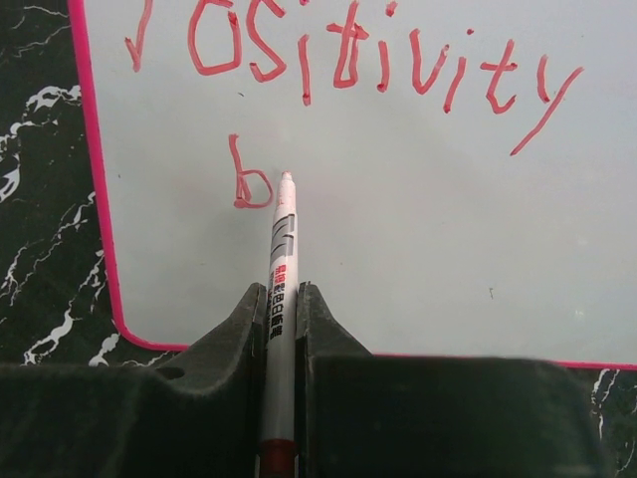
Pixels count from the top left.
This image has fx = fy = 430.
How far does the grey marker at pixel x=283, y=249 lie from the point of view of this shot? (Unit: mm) 156 mm
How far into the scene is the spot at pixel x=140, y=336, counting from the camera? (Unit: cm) 27.3 cm
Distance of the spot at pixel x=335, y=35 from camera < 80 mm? No
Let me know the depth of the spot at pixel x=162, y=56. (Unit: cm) 17.9 cm
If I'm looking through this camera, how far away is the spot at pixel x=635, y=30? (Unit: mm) 193 mm
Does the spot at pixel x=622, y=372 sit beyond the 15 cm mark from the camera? Yes
